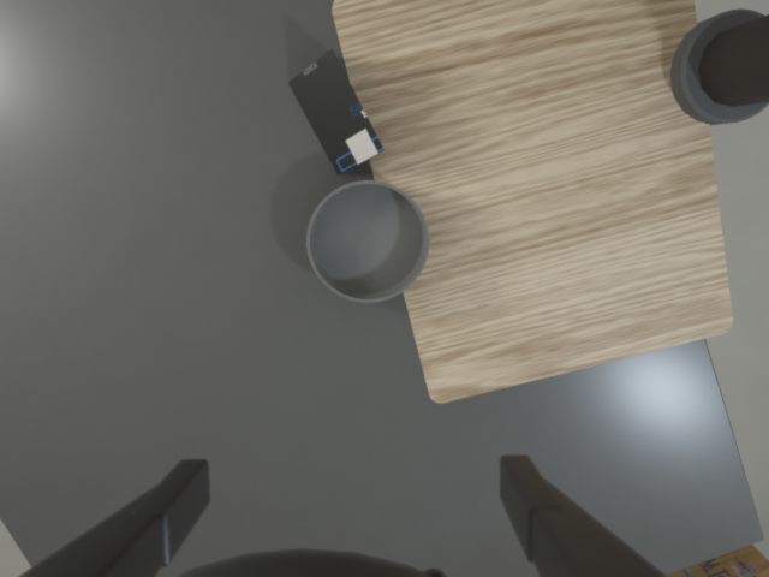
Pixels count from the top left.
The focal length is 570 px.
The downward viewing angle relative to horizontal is 77°.
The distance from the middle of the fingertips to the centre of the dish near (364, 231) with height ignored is 0.9 inches.
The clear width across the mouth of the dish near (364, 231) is 3.9 inches.
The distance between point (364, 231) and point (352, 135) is 3.3 inches.
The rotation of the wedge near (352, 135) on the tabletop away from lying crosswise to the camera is 62°.
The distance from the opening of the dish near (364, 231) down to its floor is 0.9 inches.
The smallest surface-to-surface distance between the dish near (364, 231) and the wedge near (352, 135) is 0.4 inches.
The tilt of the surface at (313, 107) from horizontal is 38°.
